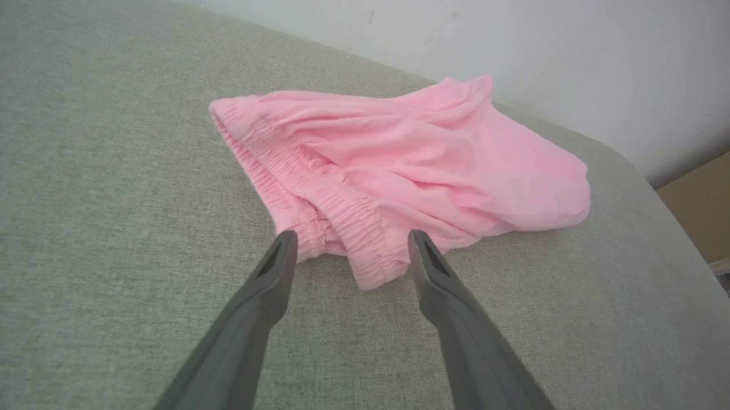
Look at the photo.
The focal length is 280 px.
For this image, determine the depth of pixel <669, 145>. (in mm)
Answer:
It's roughly 734 millimeters from the lens.
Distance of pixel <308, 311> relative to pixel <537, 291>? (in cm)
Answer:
Somewhere around 16.4 centimeters.
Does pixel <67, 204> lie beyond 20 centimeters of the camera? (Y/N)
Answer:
N
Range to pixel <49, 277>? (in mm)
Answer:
The camera is 111 millimeters from pixel <49, 277>.
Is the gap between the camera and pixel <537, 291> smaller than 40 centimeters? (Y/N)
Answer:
Y
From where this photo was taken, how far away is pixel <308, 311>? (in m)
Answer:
0.140 meters or so.
